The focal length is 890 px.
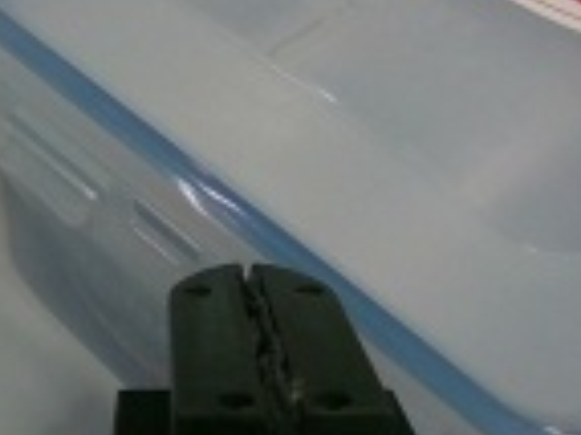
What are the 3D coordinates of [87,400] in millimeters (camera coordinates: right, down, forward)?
(-39, 35, 164)

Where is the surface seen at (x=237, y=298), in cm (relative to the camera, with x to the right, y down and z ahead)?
(-0.6, 0.9, 9.9)

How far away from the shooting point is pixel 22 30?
15.8cm

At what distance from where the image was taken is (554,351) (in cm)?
13.2

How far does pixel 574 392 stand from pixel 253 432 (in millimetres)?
65

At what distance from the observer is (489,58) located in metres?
0.182

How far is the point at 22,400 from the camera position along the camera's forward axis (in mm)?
161

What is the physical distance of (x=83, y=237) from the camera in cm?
16.1

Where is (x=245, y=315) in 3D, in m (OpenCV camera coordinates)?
(-0.005, 0.011, 0.096)

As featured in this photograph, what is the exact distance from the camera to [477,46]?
0.604 feet

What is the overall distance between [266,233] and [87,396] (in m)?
0.058

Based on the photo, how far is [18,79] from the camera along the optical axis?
0.151 metres

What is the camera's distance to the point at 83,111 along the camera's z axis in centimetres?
14.3

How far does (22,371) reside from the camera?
16.5cm
